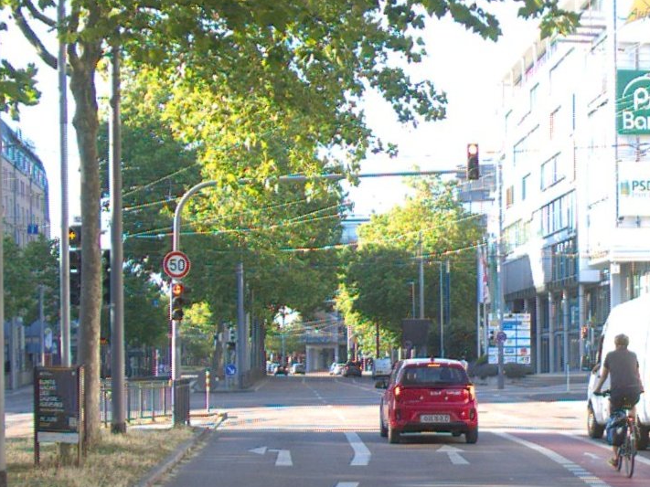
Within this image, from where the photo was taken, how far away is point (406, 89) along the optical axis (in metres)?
21.1

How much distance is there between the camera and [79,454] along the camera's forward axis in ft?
61.3

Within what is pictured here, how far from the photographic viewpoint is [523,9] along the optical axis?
42.0 ft

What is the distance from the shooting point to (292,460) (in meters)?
21.7

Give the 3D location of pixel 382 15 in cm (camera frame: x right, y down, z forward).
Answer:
(49, -179, 1240)

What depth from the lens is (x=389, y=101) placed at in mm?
21813

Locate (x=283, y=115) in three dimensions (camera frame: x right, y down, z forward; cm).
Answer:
(-65, -201, 2492)

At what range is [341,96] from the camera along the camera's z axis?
23817mm

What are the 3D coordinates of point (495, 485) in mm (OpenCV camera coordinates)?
(1995, 2701, 17124)

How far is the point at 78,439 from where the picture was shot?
18.6 m

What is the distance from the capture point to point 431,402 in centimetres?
2622

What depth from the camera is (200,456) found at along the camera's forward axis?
74.6ft
